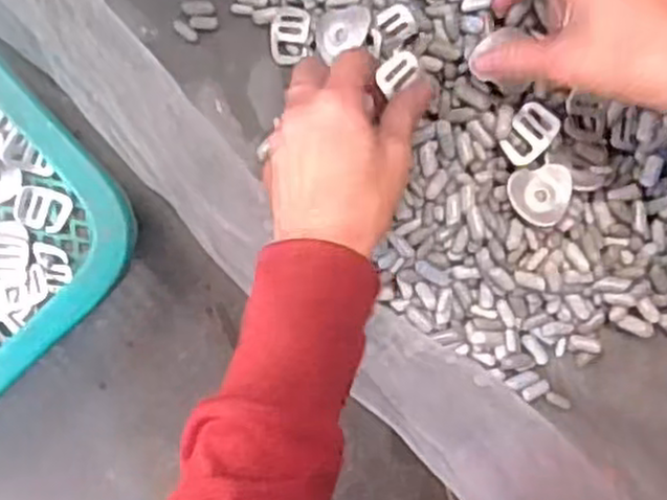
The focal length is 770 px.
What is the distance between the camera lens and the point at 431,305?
18.32 inches

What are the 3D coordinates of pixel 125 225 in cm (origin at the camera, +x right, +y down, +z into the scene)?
(-10.0, -1.1, 36.7)

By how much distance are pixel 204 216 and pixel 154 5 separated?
15.6 cm

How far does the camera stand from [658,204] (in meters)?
0.451

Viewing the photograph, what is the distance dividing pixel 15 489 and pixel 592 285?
0.390m

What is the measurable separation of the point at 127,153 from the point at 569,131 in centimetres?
24.8

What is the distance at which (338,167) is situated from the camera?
14.86 inches

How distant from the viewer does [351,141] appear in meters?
0.378

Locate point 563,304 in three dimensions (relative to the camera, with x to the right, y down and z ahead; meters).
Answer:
(0.136, 0.034, 0.463)

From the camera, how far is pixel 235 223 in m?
0.408

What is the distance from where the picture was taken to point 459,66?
0.451m

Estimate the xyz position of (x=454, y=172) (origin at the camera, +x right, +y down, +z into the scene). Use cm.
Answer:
(7.0, -4.5, 46.0)

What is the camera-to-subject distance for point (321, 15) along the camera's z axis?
1.518 feet

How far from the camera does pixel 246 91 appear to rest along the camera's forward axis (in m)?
0.482

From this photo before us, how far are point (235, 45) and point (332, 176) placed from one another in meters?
0.150

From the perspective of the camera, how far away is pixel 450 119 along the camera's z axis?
1.501 feet
